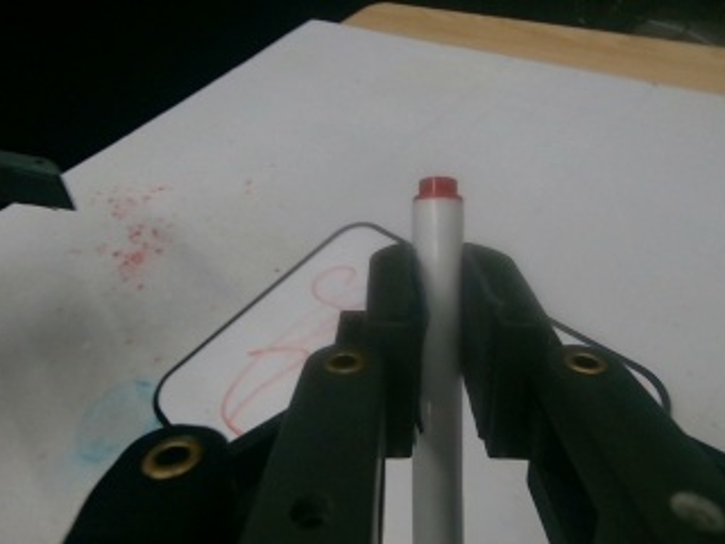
The red marker @ (440, 329) and point (581, 189) are 23 cm apart.
The distance from the camera to point (288, 119) is 43 cm.
The distance between the lens and point (75, 354) is 31 cm.
From where the picture was taken, the red marker @ (440, 329) is about 9 cm away.
